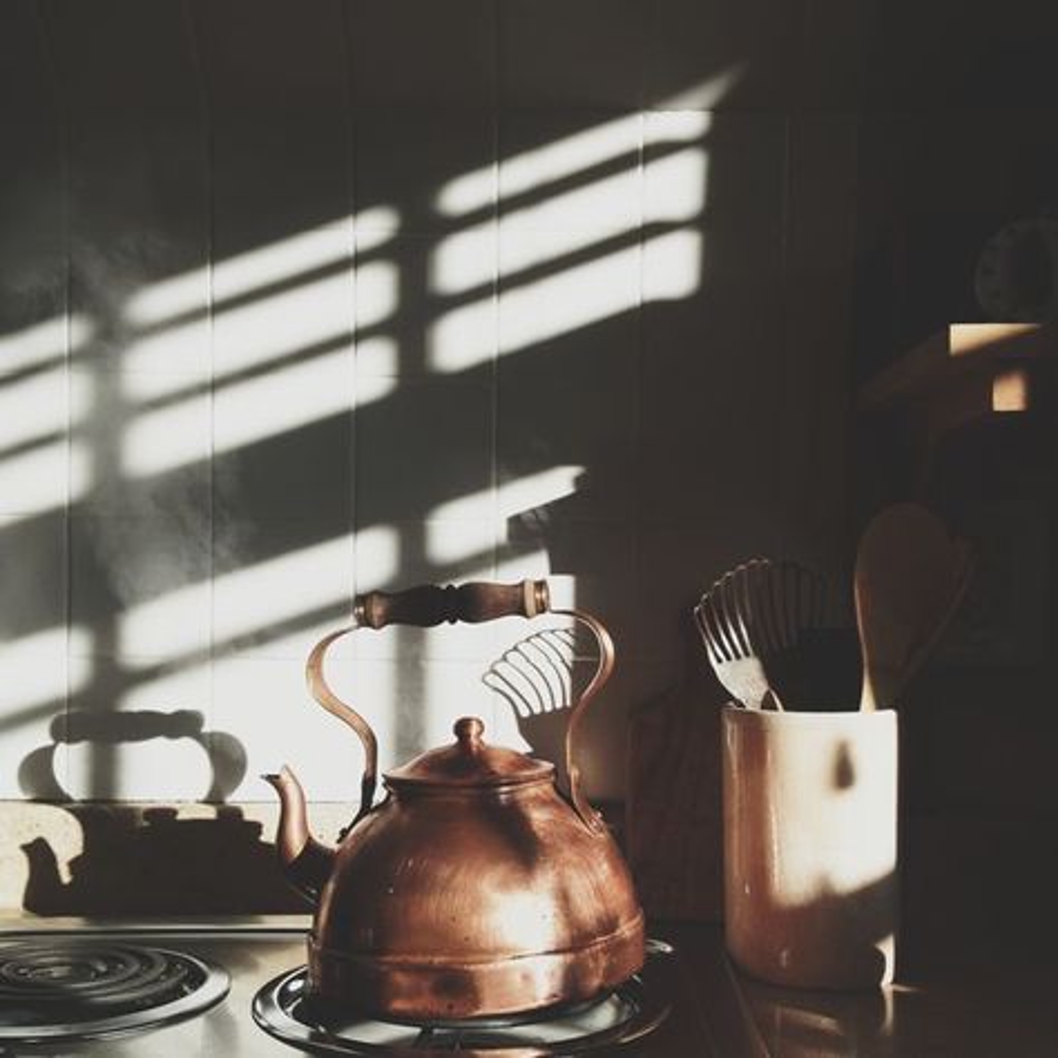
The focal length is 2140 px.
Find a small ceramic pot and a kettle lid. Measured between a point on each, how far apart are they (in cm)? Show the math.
Small ceramic pot: pixel (811, 847), depth ≈ 130.4 cm
Kettle lid: pixel (469, 762), depth ≈ 125.9 cm
Difference across the image ≈ 21.4 cm
Depth difference = 130.4 − 125.9 = 4.5 cm
Straight-line distance = √(difference across the image² + depth difference²) = √(21.4² + 4.5²) = 21.9 cm
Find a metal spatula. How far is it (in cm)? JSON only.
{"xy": [760, 628], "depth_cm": 145.4}
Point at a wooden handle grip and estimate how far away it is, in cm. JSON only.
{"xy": [451, 603], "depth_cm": 128.9}
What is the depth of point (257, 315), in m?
1.527
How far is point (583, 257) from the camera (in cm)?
152.1
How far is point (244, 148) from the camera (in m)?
1.524
